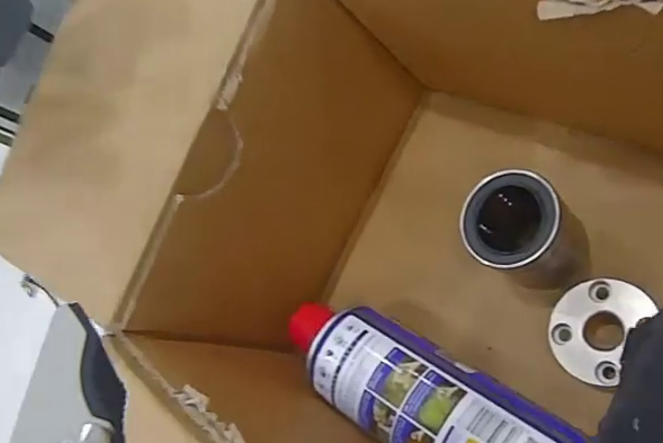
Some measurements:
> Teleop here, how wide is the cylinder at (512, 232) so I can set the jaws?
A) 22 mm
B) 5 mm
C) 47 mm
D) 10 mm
C
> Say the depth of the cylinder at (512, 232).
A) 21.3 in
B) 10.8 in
B
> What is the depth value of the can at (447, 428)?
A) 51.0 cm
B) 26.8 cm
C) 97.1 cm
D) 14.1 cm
B
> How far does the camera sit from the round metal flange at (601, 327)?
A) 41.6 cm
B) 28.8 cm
B
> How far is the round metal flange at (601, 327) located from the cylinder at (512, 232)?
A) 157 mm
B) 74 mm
B
